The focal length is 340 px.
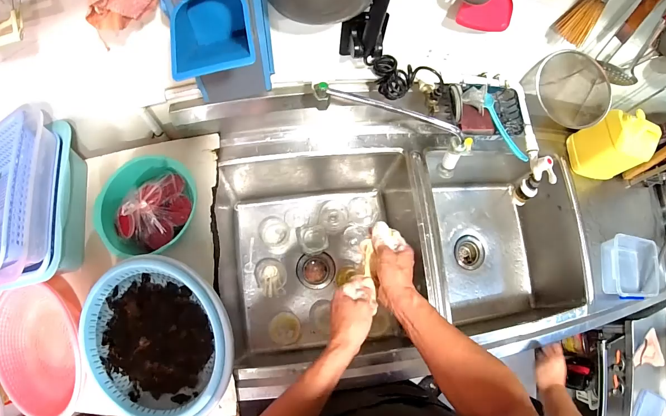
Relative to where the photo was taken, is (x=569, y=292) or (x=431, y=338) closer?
(x=431, y=338)

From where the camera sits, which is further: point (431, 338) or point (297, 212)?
point (297, 212)

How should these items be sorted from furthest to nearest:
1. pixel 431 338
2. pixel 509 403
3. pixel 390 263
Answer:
pixel 390 263 → pixel 431 338 → pixel 509 403

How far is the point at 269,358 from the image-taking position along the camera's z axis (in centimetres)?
87.5

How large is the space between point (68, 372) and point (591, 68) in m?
1.369

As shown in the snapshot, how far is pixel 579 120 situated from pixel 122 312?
102.4cm

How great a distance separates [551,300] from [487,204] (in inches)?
15.62

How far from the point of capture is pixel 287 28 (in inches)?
20.52

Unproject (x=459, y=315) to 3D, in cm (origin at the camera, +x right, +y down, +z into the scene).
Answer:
(39.4, 32.5, 97.2)

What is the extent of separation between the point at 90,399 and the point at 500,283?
1205 mm

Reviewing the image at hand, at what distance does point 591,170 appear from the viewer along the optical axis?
0.785 meters

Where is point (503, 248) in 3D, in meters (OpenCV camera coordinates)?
(0.586, 0.123, 1.068)

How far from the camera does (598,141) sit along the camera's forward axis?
2.314 ft

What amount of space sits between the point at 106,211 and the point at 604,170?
1.273 metres

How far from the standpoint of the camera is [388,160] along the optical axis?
2.915ft

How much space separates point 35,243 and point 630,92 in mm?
1489

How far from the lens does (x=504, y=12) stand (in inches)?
18.04

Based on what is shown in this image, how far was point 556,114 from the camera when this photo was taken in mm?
618

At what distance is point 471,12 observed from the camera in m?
0.464

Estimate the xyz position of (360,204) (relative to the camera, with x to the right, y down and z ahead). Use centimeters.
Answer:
(8.1, -1.1, 102.9)

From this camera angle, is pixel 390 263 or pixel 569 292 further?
pixel 569 292

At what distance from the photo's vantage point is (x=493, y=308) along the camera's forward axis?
38.42 inches

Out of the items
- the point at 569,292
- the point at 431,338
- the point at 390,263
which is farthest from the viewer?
the point at 569,292
